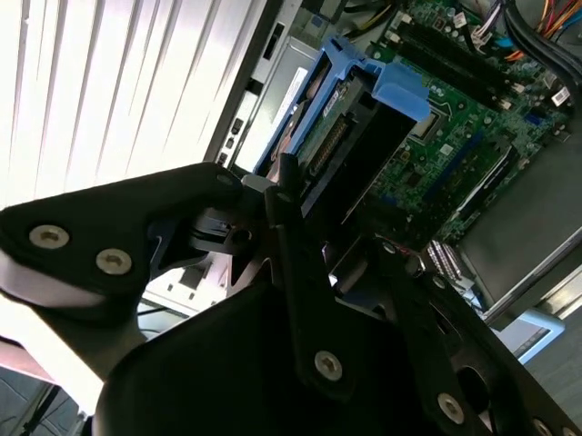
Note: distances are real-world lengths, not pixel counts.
### Distance from the point at [116, 328] to the point at [34, 416]? Reply in plain English.
The distance is about 139.8 centimeters.

### What's the z-distance of the point at [120, 221] from the camera? Reply in plain English.
Approximately 7.9 centimeters.

### depth of the point at [34, 416]
Reply in plain English.
About 109.0 centimeters.

### For this image, determine the depth of the point at [570, 182]. Reply in plain English.
37.8 centimeters.

### What is the distance between the camera and the point at [116, 328]? Reply in plain English.
About 6.9 centimeters from the camera.

### Tell me the distance from the camera to the point at [195, 351]. Reply in plain English.
Roughly 6.5 centimeters.

### i need the depth for the point at [227, 42]
Reply in plain English.
Depth: 41.9 centimeters.

### Find the depth of the point at [114, 121]. Reply in plain English.
Around 47.6 centimeters.

